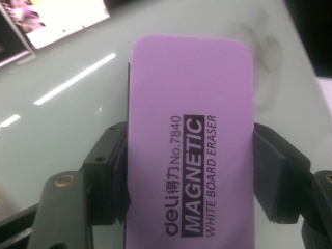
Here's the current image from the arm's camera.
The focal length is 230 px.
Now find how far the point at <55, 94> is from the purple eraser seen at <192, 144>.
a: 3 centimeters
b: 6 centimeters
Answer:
b
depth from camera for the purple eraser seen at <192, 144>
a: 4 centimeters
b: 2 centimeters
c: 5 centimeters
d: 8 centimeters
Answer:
d
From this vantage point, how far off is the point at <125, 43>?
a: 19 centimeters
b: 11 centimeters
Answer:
b
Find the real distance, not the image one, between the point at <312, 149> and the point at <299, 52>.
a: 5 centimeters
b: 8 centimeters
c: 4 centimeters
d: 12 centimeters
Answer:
b
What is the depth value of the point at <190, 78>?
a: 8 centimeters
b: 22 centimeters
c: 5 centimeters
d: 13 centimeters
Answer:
a
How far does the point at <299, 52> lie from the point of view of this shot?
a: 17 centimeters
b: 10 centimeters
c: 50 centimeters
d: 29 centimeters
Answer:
a
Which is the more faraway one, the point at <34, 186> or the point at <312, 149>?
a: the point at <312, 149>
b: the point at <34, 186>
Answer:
a
